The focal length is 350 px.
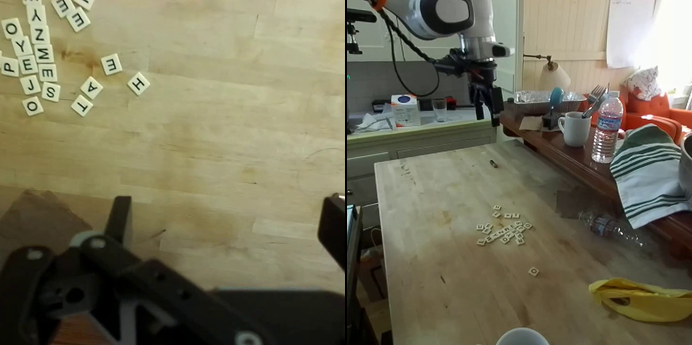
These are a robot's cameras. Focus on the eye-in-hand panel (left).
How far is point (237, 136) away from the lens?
0.410 m

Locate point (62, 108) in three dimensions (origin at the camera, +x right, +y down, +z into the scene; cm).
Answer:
(-12.5, -7.4, 39.8)

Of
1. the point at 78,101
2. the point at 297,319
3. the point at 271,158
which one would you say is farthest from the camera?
the point at 271,158

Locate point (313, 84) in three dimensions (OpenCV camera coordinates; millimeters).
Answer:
(151, -94, 384)

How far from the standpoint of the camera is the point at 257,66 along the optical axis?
0.378 meters

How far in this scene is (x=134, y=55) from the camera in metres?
0.374

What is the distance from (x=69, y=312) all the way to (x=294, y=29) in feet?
1.151

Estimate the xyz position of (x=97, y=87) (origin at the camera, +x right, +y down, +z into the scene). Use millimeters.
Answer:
(-82, -94, 384)

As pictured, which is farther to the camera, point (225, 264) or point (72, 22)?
point (225, 264)

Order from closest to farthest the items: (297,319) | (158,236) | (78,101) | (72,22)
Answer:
(297,319)
(72,22)
(78,101)
(158,236)

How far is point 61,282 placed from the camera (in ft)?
0.353

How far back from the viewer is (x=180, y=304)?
0.081 metres

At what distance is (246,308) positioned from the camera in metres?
0.088

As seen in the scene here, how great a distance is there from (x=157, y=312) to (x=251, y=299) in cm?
2.6

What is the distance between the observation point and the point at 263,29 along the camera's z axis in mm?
363

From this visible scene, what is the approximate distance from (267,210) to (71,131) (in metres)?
0.261

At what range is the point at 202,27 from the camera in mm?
363

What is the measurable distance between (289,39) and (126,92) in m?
0.179

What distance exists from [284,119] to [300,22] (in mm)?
101

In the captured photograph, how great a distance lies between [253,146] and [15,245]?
338 millimetres

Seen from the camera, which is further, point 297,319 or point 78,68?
point 78,68

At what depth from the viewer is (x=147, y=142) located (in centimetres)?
41.4

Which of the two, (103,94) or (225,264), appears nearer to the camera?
(103,94)
